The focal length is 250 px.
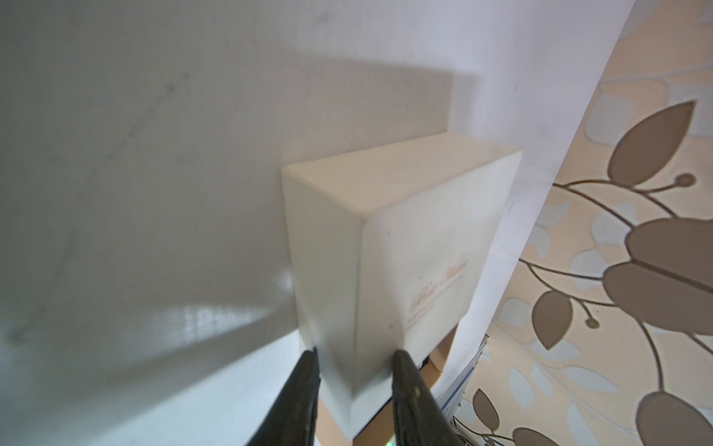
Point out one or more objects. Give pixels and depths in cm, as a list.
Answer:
- sleeve (423, 251): 7.6 cm

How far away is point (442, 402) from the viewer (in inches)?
16.95

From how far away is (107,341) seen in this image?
5.8cm

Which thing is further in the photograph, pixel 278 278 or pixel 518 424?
pixel 518 424

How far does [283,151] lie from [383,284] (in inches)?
1.70

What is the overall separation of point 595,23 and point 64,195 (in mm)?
356

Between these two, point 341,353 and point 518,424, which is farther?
point 518,424

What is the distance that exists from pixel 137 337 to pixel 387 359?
0.244 ft

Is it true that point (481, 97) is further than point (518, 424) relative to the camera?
No

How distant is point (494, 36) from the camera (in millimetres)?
113

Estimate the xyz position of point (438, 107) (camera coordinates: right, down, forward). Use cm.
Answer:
(3.4, -4.4, 10.4)

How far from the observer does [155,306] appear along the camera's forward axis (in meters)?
0.062

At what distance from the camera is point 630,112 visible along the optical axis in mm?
350

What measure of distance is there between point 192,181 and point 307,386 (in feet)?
0.203

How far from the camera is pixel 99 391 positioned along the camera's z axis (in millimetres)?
61

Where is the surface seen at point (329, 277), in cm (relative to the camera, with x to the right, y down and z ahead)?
(-0.7, 1.4, 6.9)

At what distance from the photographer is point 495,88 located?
13.3cm

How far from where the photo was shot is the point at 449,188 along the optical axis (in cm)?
7.2
